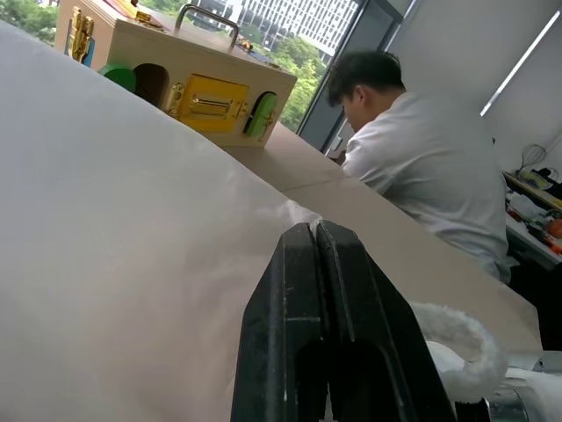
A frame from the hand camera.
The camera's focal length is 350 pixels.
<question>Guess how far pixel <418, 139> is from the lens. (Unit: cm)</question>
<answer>approximately 84.0 cm</answer>
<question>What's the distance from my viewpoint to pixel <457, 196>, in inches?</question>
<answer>approximately 32.9 in</answer>
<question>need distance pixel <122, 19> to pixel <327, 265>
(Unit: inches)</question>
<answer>approximately 12.9 in</answer>
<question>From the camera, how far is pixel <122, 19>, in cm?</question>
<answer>approximately 30.1 cm</answer>
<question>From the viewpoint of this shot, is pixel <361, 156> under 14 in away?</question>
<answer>no</answer>
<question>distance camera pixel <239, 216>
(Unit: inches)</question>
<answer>approximately 4.4 in</answer>
